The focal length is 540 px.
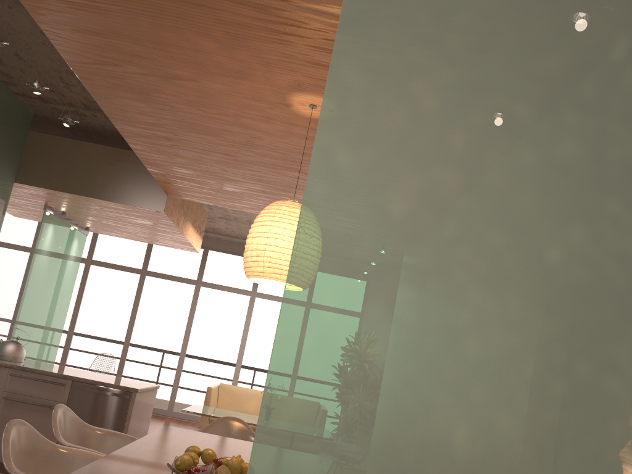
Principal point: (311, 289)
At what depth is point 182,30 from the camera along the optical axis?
2.56 metres

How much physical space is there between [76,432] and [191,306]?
21.6ft

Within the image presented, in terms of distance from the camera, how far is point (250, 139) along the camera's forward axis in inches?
146

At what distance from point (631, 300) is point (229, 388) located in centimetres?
858

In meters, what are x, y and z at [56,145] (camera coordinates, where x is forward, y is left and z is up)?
(5.65, 2.65, 1.49)

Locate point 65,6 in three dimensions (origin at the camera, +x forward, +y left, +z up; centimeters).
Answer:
(256, 116, 133)

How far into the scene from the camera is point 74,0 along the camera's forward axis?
2494mm

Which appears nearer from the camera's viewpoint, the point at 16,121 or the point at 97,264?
the point at 16,121

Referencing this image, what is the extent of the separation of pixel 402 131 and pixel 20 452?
9.38 feet

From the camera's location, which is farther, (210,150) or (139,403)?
(139,403)

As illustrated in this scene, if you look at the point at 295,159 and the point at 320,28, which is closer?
the point at 320,28

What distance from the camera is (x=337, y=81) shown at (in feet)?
0.65

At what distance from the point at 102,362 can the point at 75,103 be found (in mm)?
5596

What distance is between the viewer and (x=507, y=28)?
0.67ft

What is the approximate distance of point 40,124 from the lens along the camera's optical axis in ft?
19.8

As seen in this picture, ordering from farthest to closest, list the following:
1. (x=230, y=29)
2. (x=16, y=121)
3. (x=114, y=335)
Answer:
1. (x=114, y=335)
2. (x=16, y=121)
3. (x=230, y=29)

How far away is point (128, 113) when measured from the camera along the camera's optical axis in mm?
3669

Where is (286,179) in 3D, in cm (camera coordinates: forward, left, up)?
(439, 21, 89)

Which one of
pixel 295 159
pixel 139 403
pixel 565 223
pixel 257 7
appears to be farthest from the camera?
pixel 139 403

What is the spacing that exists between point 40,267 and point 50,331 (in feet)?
3.32

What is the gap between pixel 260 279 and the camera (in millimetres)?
3060

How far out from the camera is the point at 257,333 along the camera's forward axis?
32.4 feet

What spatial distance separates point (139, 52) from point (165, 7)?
0.49 meters
